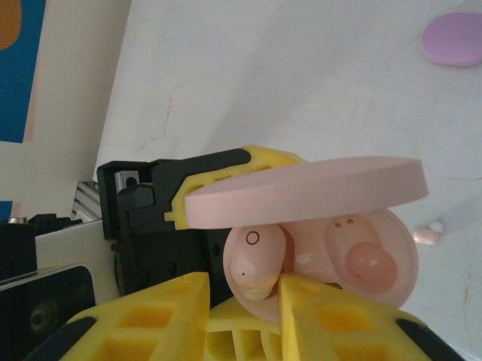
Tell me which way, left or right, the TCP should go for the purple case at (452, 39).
Right for the purple case at (452, 39).
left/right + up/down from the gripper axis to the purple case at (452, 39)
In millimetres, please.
You'd move 190 millimetres to the right and 67 millimetres up.
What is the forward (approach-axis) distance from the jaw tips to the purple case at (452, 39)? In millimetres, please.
Roughly 230 millimetres.
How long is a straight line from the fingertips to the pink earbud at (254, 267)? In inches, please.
The pink earbud at (254, 267) is 0.5 inches away.
